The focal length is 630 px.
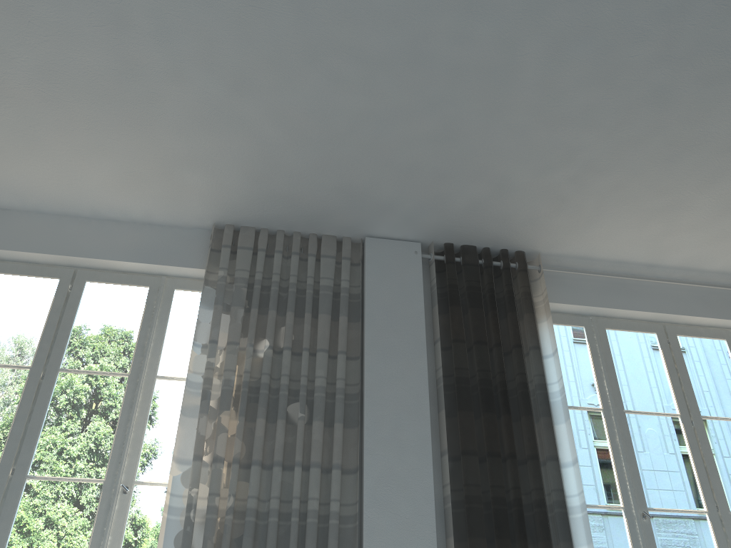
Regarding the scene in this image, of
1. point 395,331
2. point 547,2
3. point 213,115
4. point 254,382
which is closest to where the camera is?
point 547,2

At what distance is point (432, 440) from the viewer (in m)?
3.61

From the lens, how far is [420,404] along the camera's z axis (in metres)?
3.58

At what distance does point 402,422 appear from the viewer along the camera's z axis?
351cm

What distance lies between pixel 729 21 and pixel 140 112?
2.88 metres

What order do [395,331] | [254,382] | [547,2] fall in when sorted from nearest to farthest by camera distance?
[547,2], [254,382], [395,331]

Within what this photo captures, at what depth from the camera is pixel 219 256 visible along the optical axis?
4.03m

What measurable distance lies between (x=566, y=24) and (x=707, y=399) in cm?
271

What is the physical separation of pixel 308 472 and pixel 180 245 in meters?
1.68

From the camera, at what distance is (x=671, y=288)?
4537 millimetres

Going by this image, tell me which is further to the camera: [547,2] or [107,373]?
[107,373]

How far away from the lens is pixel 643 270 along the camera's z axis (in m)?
4.51

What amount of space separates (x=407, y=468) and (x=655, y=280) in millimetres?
2316

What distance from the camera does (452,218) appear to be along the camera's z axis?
13.3 ft

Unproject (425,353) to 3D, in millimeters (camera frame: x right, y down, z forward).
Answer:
(355, 426, 3771)

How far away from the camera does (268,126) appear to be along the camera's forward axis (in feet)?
11.2

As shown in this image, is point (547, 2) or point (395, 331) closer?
point (547, 2)

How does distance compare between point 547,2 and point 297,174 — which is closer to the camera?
point 547,2

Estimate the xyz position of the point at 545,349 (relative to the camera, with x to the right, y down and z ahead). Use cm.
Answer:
(115, 43, 404)

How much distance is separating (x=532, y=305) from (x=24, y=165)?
3.19 meters

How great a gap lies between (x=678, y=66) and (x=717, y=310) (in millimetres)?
2131

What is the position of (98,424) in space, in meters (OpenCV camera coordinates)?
(-1.46, 0.78, 3.45)

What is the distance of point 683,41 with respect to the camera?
2.96 m
